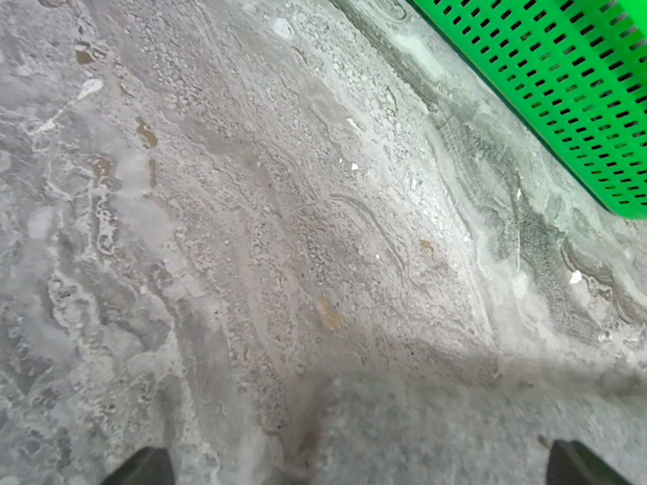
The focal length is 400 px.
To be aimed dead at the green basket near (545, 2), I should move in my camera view up.
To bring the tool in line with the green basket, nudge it right.
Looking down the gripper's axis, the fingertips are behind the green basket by 142 mm.
